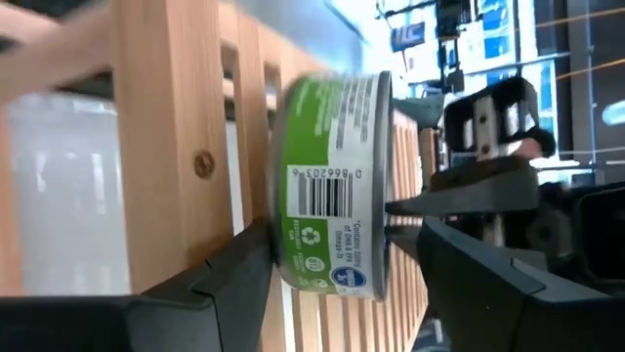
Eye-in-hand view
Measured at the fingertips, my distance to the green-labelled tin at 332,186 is 2.3 cm.
